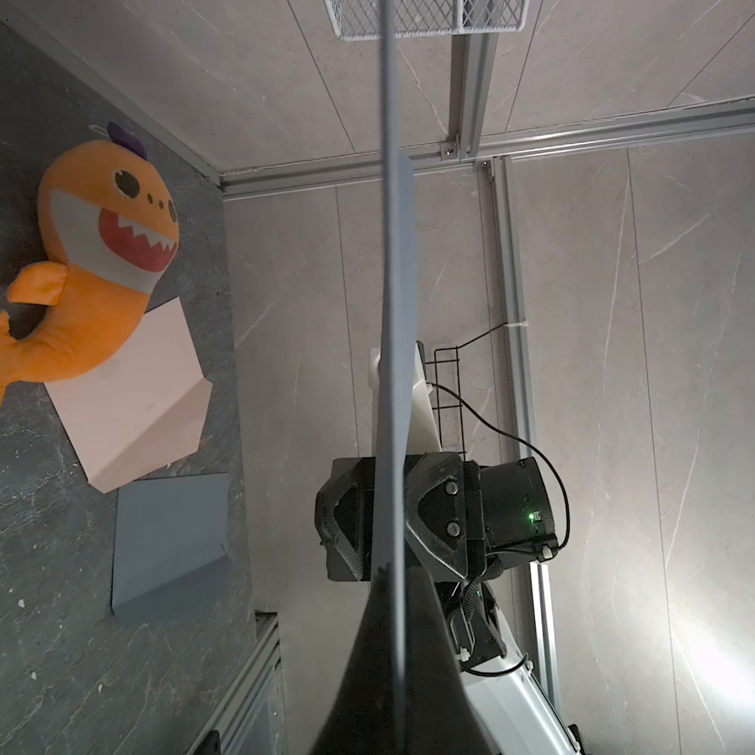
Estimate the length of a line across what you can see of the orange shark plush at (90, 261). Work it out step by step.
Actual size: about 21.3 cm
Opposite edges: (45, 380), (137, 141)
Size in pixels = sqrt((137 - 45)^2 + (380 - 141)^2) = 256 px
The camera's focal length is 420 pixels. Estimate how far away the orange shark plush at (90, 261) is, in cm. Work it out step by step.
Distance from the camera = focal length * actual size / size in pixels = 420 * 21.3 / 256 = 34.9 cm
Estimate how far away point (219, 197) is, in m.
0.702
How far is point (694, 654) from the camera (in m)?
0.703
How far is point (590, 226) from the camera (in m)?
0.724
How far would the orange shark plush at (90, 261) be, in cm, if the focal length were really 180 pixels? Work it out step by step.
Distance from the camera = focal length * actual size / size in pixels = 180 * 21.3 / 256 = 15.0 cm
